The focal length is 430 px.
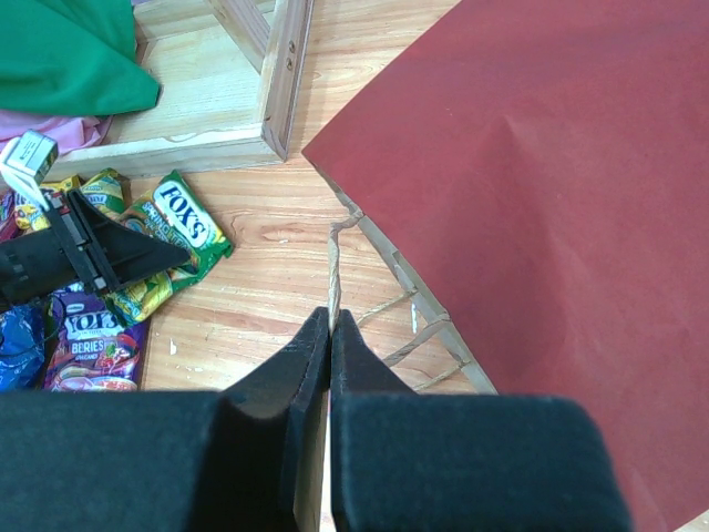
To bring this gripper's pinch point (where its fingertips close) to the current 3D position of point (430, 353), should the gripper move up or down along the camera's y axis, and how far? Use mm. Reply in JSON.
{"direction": "down", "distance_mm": 54}

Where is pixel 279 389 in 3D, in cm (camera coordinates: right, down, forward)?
(-1.3, 2.3, 7.9)

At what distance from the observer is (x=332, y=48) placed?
497 mm

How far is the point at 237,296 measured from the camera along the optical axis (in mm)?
437

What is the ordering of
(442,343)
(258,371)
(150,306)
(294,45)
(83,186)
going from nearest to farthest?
(258,371) → (442,343) → (150,306) → (294,45) → (83,186)

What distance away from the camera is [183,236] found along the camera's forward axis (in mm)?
452

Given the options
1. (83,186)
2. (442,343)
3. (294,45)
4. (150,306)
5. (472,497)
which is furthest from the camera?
(83,186)

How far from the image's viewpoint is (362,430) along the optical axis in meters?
0.032

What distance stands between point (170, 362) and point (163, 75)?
0.392 metres

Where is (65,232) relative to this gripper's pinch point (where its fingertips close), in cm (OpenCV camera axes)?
(-24.0, -4.6, 22.0)

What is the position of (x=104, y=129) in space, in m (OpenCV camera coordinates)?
(-0.331, -0.180, 0.572)

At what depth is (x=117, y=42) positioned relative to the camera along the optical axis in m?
0.565

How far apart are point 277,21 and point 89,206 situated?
27.5cm

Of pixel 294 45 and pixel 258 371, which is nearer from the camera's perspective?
pixel 258 371

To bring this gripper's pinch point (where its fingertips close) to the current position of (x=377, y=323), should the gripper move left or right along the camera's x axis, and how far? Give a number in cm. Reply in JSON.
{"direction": "right", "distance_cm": 2.9}

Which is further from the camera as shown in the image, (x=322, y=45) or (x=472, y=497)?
(x=322, y=45)

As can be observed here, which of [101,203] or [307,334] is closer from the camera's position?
[307,334]

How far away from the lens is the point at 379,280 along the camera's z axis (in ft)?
1.275

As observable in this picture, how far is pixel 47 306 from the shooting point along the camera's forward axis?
0.502 metres

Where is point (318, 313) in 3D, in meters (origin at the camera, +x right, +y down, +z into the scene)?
(-0.010, 0.016, 0.137)

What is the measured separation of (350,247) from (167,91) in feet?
1.187

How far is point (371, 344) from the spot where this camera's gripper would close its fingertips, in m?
0.231

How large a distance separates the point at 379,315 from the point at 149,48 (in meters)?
0.528

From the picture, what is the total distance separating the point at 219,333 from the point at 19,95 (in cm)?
36.9

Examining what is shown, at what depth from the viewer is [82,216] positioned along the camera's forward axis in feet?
1.248

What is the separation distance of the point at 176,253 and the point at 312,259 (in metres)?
0.142

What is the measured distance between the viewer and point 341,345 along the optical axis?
0.346 ft
